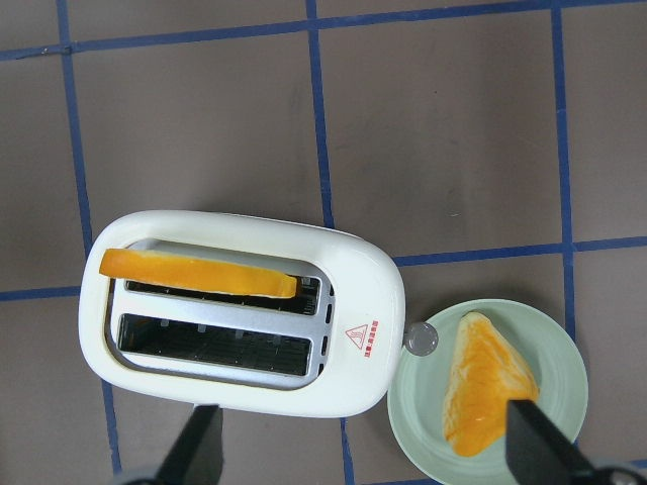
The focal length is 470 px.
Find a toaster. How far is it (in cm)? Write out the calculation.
Pixel: (315, 353)
Endpoints: (81, 292), (402, 333)
Span in pixels = sqrt((402 - 81)^2 + (333 - 292)^2) = 324 px
Real span: about 21.8 cm
Distance = focal length * real span / span in pixels = 470 * 21.8 / 324 = 31.6 cm
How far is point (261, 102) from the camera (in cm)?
46.4
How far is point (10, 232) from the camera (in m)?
0.477
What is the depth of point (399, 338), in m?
0.319
